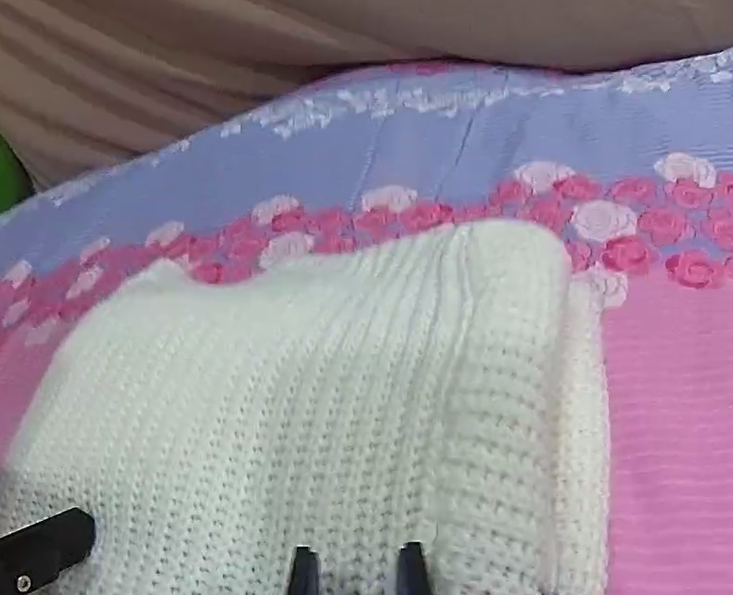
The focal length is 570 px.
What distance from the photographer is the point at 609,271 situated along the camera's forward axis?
24.4 centimetres

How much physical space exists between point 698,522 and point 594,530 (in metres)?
0.044

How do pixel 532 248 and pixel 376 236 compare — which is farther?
pixel 376 236

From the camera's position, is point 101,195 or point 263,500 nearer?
point 263,500

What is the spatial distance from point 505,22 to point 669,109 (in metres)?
0.173

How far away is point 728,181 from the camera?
0.870 ft

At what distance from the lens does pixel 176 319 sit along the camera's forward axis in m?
0.196

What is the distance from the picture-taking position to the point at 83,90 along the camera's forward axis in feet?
1.973

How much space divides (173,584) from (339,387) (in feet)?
0.228

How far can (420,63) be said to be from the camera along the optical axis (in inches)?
19.66

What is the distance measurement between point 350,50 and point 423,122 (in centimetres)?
16.6

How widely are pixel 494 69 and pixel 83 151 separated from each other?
0.520m

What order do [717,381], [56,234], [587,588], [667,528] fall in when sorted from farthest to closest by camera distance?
1. [56,234]
2. [717,381]
3. [667,528]
4. [587,588]

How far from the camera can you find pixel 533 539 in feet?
0.359

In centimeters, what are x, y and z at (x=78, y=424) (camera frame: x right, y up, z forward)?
(-10.0, -4.0, 17.4)

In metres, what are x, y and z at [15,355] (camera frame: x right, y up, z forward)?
(-0.266, -0.032, 0.372)

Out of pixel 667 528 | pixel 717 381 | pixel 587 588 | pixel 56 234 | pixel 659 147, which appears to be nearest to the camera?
pixel 587 588

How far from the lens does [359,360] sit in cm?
15.7

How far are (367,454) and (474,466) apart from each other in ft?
0.090

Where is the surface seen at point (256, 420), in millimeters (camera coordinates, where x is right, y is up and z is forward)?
(-31, -34, 153)

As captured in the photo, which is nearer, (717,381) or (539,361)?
(539,361)

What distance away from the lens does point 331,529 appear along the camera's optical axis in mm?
124

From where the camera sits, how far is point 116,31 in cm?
53.0
